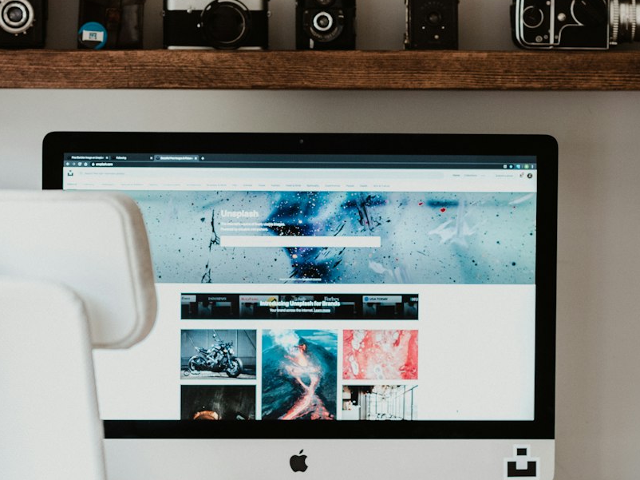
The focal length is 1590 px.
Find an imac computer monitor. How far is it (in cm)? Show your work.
Pixel: (331, 308)
Edges: (101, 268), (553, 326)
Size in pixels = √((553 - 101)² + (326 - 268)²) = 456 px
Actual size ≈ 57.1 cm
Depth = focal length · actual size / size in pixels = 1590 · 57.1 / 456 = 199.1 cm
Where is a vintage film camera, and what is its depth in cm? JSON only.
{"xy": [588, 14], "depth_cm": 206.2}
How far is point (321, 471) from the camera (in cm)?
197.7
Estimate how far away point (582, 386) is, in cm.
216.2
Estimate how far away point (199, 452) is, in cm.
197.7
